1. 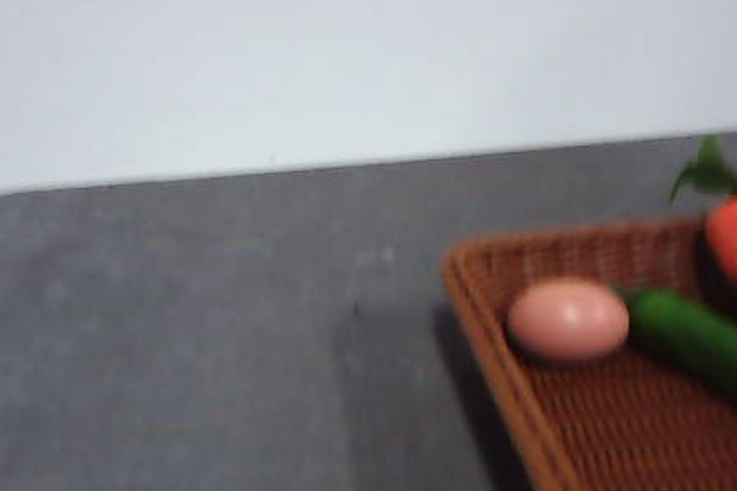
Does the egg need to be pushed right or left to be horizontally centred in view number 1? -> left
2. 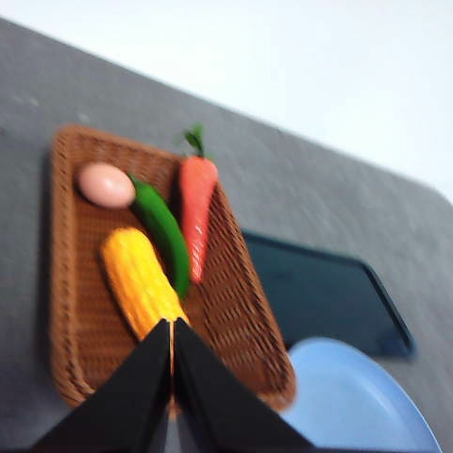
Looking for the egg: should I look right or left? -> left
